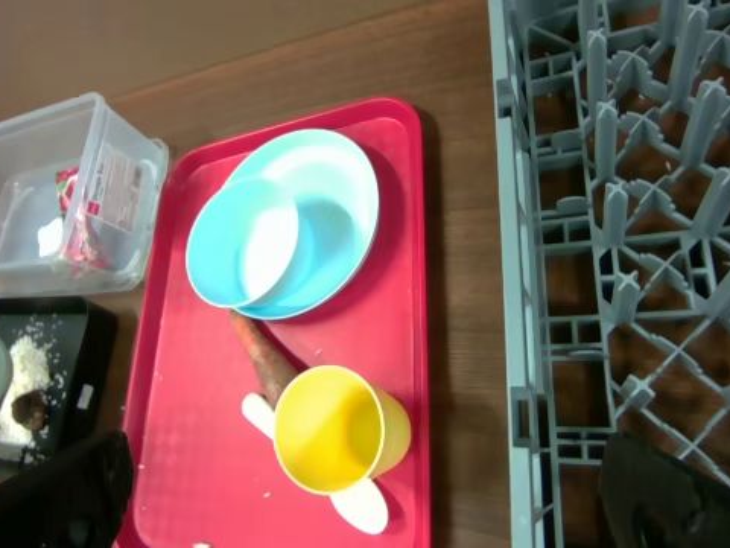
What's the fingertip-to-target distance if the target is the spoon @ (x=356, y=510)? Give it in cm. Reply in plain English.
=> From the fingertips, the distance to the spoon @ (x=356, y=510) comes to 29.1 cm.
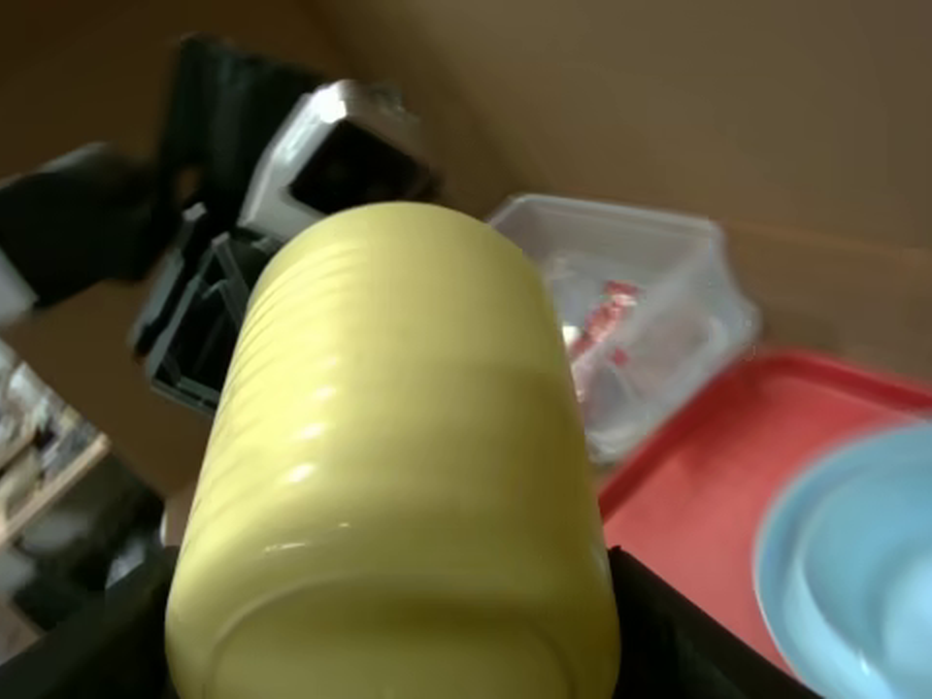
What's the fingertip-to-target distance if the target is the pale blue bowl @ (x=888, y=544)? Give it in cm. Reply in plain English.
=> From the fingertips, the distance to the pale blue bowl @ (x=888, y=544) comes to 36.7 cm.
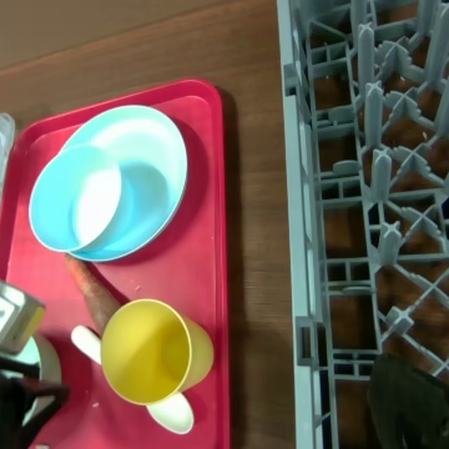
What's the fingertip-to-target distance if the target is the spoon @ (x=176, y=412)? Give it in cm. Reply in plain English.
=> From the fingertips, the distance to the spoon @ (x=176, y=412) comes to 28.7 cm.
